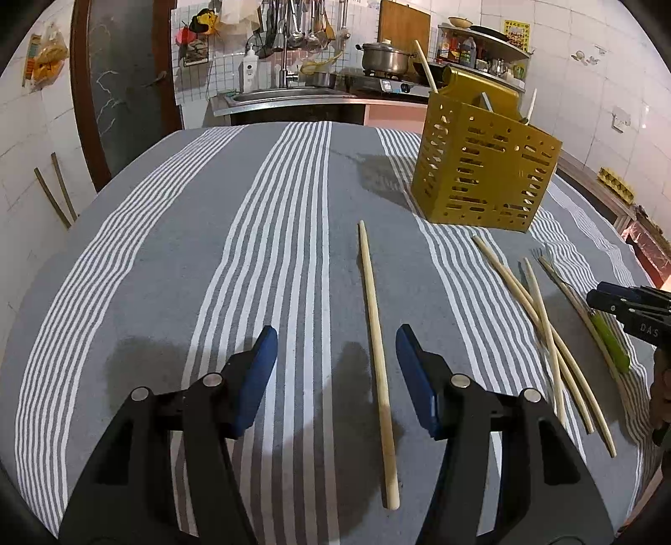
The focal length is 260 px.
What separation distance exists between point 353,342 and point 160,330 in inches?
5.06

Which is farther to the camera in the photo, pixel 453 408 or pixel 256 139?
pixel 256 139

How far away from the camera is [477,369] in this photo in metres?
0.14

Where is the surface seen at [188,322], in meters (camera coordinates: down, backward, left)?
(0.036, -0.149, 0.098)

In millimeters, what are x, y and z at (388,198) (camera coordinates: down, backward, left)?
(-77, -278, -59)

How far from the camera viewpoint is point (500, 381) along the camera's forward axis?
13.1 cm

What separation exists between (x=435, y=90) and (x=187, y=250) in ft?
0.95

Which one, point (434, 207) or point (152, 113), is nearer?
point (434, 207)

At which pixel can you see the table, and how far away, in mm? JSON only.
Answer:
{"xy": [168, 252], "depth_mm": 192}

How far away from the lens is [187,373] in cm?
12.5

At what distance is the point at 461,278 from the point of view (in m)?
0.20

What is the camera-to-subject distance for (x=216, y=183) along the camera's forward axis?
0.28 m

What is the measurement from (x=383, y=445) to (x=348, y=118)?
1180 mm

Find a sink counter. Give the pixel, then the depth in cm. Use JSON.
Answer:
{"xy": [285, 101], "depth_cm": 77.4}

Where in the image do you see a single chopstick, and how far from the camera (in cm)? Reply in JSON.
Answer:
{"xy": [375, 356], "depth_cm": 14.3}

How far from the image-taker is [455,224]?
0.26m

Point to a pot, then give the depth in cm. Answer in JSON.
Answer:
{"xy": [384, 59], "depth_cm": 95.8}

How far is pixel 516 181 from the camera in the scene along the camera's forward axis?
21.6cm

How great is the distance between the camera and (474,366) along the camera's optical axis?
0.14 metres

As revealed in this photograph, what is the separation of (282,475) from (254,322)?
94mm

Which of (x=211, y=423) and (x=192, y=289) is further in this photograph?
(x=192, y=289)
